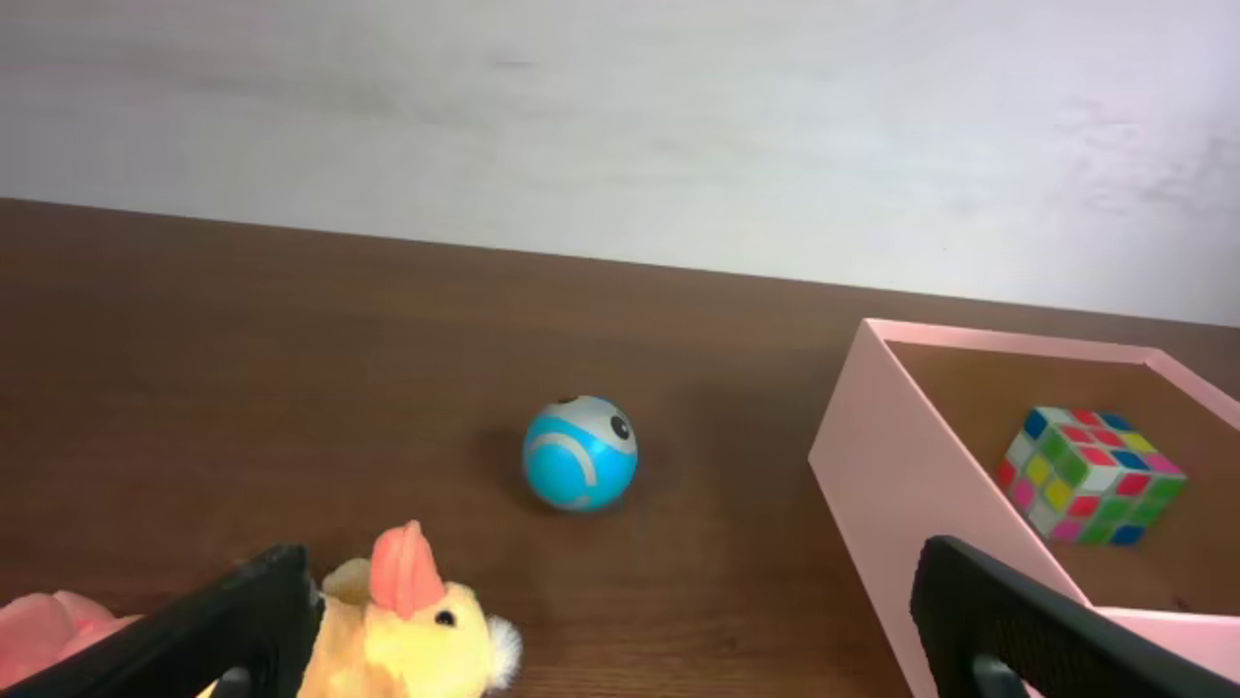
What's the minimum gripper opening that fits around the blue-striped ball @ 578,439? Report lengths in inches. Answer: 2.2 in
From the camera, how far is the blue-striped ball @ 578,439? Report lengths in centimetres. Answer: 29.8 cm
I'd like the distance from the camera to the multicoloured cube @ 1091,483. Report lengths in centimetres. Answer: 33.7 cm
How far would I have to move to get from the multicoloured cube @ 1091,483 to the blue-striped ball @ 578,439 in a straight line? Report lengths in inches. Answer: 11.0 in
